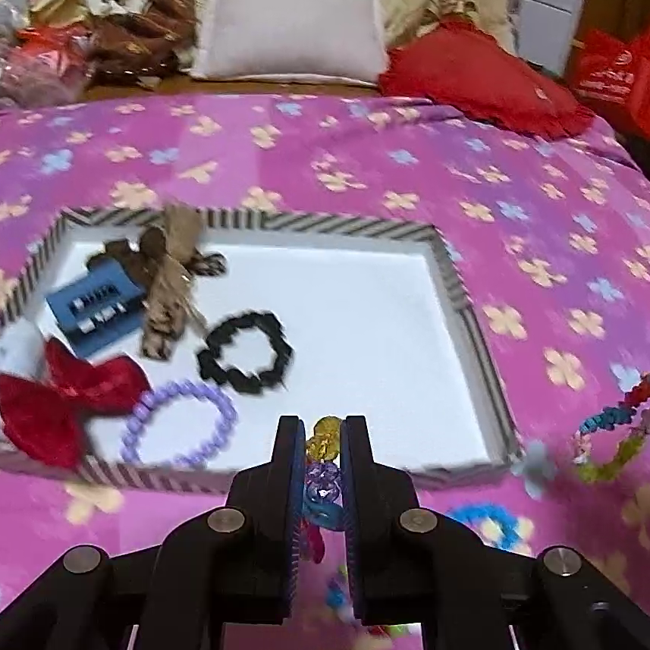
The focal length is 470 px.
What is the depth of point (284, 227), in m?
0.385
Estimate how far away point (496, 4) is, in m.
0.885
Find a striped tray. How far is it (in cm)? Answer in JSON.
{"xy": [372, 305], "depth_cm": 36.2}
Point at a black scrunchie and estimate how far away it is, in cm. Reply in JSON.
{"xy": [249, 384], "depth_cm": 29.0}
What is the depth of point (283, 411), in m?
0.285
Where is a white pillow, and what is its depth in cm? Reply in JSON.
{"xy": [284, 17], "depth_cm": 81.6}
